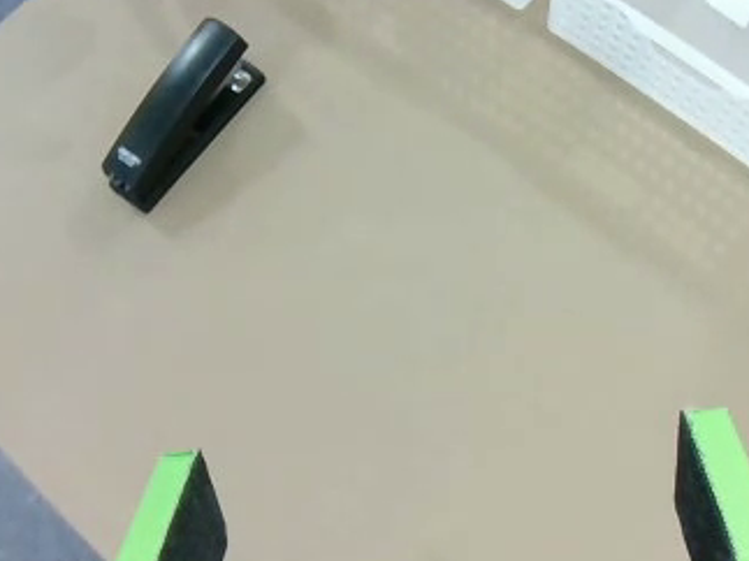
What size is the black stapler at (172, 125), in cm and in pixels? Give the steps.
Physical span ≈ 11.9 cm
Opposite edges: (118, 194), (243, 38)
Span in the image = √((243 − 118)² + (194 − 38)²) = 200 px
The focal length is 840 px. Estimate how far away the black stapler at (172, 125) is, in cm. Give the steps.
Depth = focal length × physical span / span in the image = 840 × 11.9 / 200 = 50.0 cm
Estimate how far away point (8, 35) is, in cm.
56.5
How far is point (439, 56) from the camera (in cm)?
55.4
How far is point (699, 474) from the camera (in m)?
0.117
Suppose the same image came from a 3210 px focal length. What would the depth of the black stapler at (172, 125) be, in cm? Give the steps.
Depth = focal length × physical span / span in the image = 3210 × 11.9 / 200 = 191.0 cm
